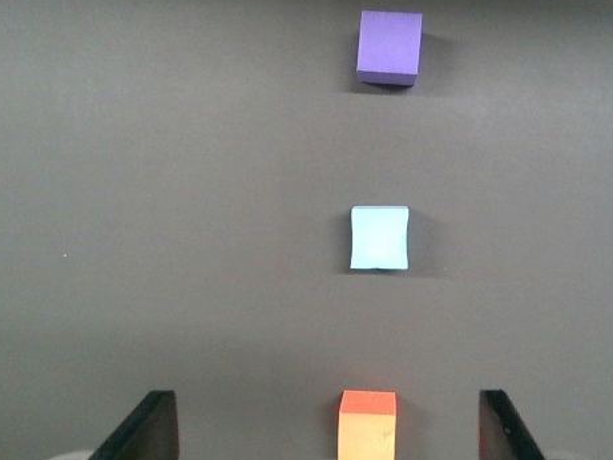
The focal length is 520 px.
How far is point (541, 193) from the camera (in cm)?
58.1
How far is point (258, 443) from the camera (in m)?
0.623
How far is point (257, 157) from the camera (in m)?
0.599
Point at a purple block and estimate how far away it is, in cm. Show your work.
Location: (390, 48)
Opposite edges: (358, 46), (421, 50)
Apparent size = √((421 - 358)² + (50 - 46)²) = 63 px
Physical size ≈ 6.4 cm
Distance = focal length · physical size / apparent size = 520 · 6.4 / 63 = 52.8 cm
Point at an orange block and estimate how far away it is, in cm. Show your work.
Location: (367, 430)
Opposite edges: (339, 429), (396, 432)
Apparent size = √((396 - 339)² + (432 - 429)²) = 57 px
Physical size ≈ 6.2 cm
Distance = focal length · physical size / apparent size = 520 · 6.2 / 57 = 56.6 cm
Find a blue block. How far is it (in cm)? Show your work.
Location: (379, 237)
Opposite edges: (379, 206), (379, 271)
Apparent size = 271 - 206 = 65 px
Physical size ≈ 7.3 cm
Distance = focal length · physical size / apparent size = 520 · 7.3 / 65 = 58.4 cm
